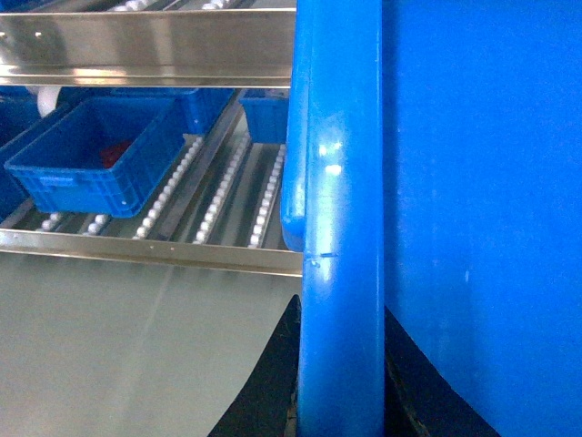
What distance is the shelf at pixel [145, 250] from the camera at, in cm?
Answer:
109 centimetres
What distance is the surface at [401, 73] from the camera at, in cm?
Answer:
25 centimetres
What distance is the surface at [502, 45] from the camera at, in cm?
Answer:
25 centimetres
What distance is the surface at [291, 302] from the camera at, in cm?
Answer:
9 centimetres
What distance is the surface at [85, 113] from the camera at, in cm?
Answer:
117 centimetres
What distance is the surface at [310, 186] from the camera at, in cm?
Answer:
7 centimetres
